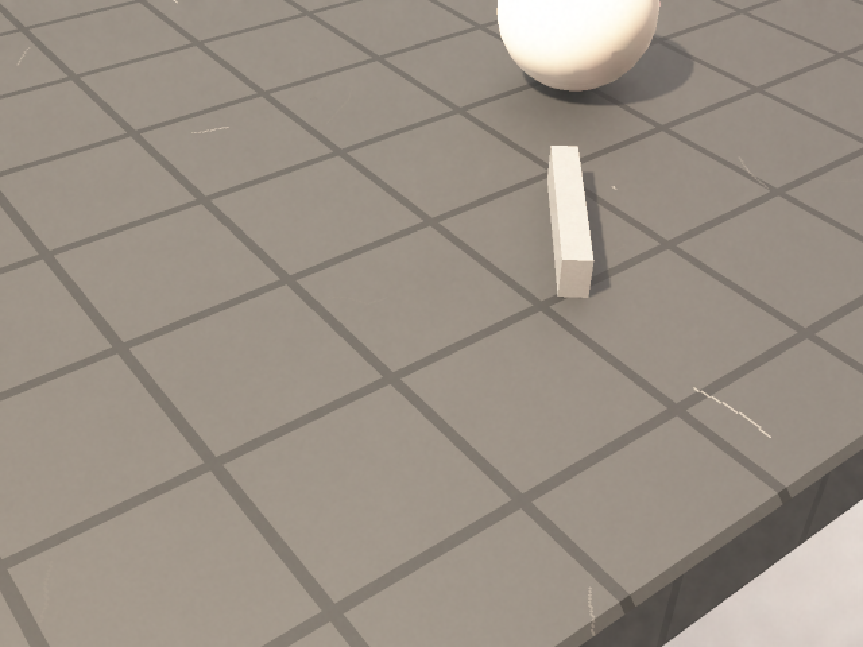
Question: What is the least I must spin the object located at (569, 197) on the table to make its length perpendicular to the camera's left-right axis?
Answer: ~1 deg

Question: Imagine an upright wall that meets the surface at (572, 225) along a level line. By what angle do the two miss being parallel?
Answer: ~90 deg

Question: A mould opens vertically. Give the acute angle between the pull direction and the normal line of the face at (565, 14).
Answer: ~73 deg

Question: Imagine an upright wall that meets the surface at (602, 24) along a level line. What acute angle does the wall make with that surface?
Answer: ~13 deg

